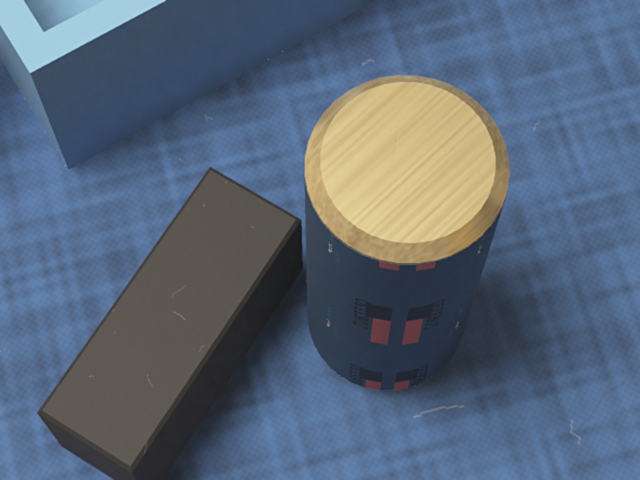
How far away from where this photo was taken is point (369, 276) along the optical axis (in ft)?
1.275

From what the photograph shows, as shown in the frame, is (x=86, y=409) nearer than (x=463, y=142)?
No

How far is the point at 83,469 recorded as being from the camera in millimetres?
487

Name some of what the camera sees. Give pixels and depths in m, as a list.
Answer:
- block (176, 332): 0.453 m

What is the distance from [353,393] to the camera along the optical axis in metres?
0.496

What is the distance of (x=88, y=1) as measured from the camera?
21.44 inches

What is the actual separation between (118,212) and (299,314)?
0.242 feet

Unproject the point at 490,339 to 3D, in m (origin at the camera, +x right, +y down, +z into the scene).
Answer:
(0.058, 0.034, 0.502)

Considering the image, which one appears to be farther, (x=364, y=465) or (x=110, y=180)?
(x=110, y=180)

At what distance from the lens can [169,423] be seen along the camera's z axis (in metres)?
0.449

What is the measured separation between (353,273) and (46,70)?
130 millimetres

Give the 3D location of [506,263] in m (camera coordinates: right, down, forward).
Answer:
(0.064, 0.008, 0.512)

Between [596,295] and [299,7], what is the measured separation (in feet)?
0.470

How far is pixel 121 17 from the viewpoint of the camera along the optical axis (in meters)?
0.461

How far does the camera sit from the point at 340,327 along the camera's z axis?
444 mm

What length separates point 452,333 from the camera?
17.93 inches

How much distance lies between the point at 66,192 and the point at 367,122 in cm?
17.2

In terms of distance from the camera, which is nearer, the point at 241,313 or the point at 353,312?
the point at 353,312
